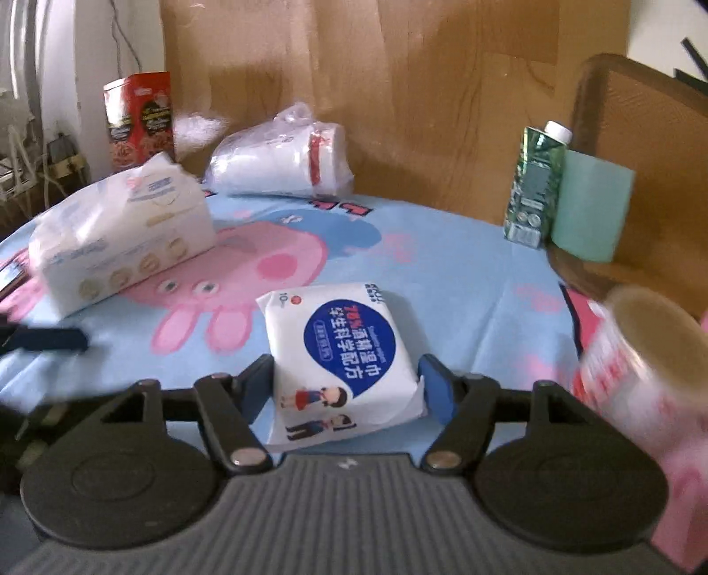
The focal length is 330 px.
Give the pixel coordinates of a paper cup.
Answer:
[636, 358]

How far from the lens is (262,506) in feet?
0.14

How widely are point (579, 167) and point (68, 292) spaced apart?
0.42m

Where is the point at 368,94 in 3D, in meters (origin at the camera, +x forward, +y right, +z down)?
(0.360, 0.028, -0.232)

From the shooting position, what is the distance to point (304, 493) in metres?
0.05

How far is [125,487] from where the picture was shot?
0.04 metres

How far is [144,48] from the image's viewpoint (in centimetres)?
47.3

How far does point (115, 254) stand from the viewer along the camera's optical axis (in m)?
0.19

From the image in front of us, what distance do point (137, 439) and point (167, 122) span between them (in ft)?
1.69

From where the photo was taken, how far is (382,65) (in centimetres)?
33.1

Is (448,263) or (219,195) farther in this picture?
(219,195)

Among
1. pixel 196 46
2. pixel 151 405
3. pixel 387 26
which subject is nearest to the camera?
pixel 151 405

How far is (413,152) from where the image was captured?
0.37 metres

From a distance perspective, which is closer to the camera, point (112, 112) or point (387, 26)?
point (387, 26)

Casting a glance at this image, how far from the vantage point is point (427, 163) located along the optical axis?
37.1cm

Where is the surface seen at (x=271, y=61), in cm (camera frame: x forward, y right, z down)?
(39.1, -10.6, -31.9)

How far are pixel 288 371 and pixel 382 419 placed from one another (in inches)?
1.57

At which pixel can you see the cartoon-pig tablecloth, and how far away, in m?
(464,287), 0.215 m

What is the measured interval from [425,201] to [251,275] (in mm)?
252
